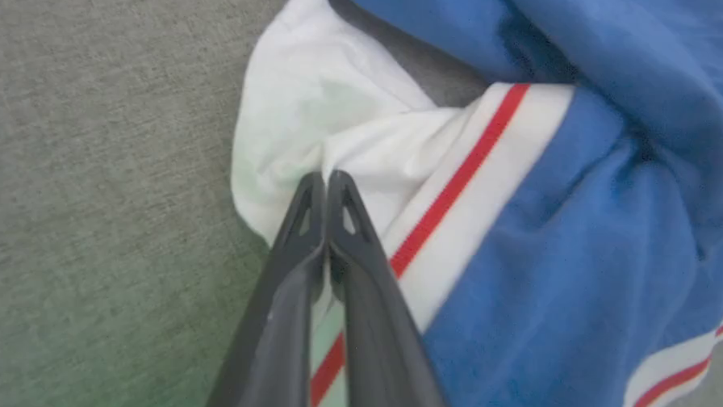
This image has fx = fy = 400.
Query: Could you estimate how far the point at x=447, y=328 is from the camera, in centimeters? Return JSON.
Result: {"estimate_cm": 10.1}
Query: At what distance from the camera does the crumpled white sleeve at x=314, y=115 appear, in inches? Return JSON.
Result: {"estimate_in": 4.3}
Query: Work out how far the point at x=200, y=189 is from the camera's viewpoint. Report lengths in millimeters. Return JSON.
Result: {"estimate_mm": 98}
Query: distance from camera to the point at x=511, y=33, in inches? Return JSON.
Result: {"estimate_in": 4.9}
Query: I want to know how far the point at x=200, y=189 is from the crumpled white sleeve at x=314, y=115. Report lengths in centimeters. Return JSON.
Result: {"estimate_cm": 3.7}
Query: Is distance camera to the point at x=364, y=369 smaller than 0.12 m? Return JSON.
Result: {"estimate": true}
